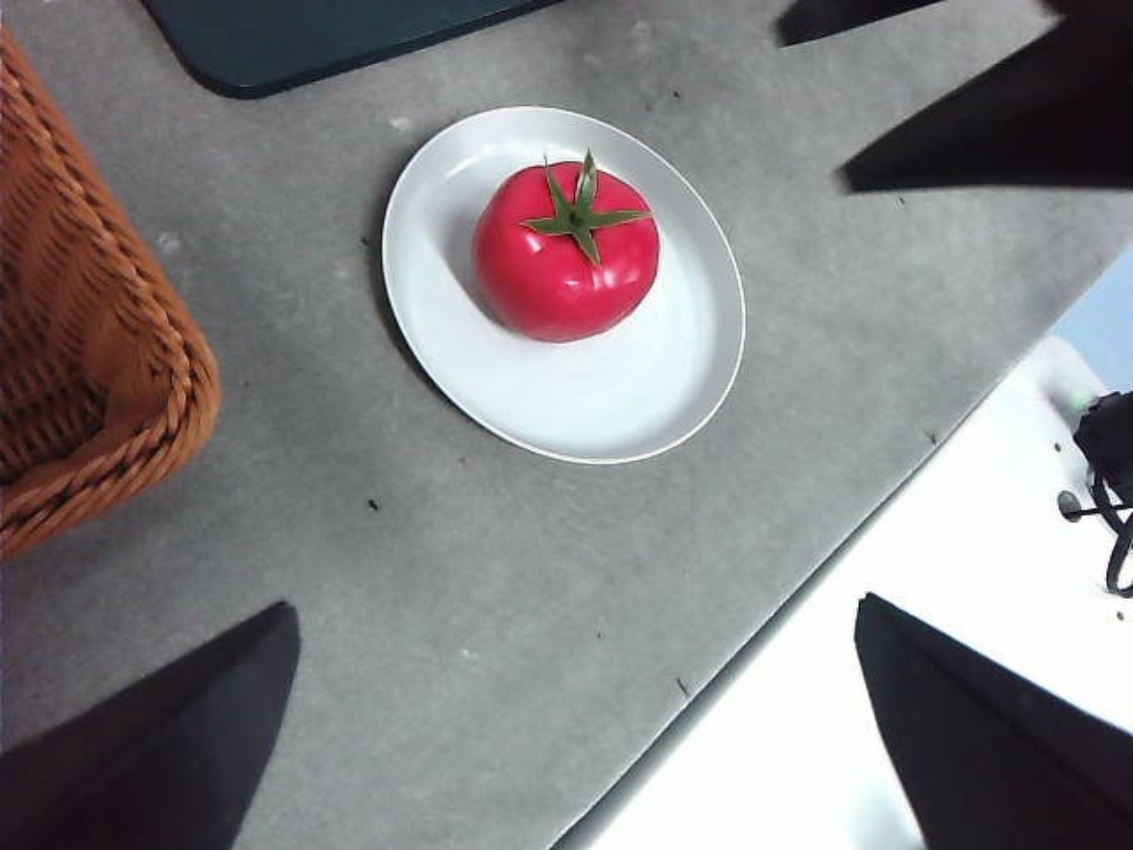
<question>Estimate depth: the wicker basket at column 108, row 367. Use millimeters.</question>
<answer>About 285 millimeters</answer>
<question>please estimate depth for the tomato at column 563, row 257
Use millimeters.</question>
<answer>About 338 millimeters</answer>
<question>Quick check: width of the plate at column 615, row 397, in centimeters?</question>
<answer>About 18.8 centimeters</answer>
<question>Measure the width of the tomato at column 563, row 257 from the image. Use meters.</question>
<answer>About 0.081 meters</answer>
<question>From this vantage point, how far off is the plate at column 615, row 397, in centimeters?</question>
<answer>About 39.2 centimeters</answer>
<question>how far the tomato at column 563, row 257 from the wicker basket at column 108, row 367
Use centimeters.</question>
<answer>About 17.5 centimeters</answer>
